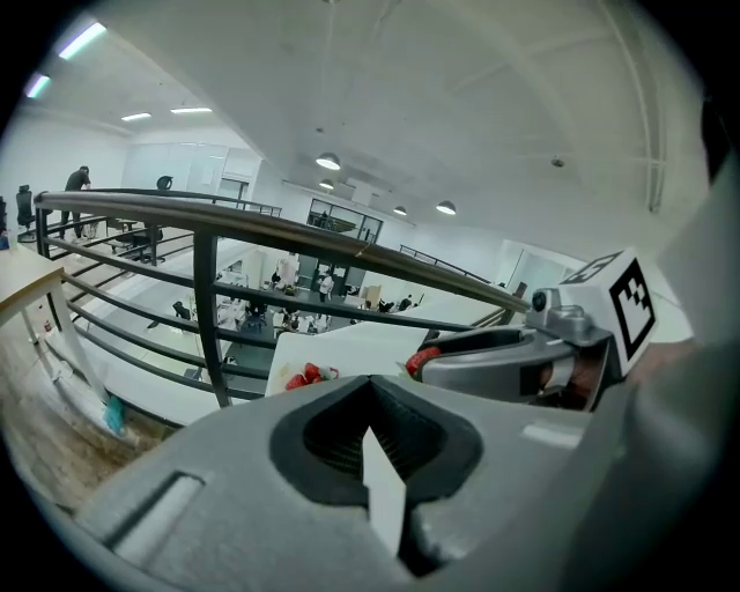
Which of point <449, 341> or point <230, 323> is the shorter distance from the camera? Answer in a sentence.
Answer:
Point <449, 341> is in front.
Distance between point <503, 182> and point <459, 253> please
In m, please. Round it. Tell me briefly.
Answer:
Estimated: 2.8 meters.
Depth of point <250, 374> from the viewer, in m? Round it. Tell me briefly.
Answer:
0.6 meters from the camera.
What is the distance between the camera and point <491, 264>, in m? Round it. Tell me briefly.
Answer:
Somewhere near 4.5 meters.
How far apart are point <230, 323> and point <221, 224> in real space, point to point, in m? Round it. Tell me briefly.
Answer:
About 4.8 meters apart.
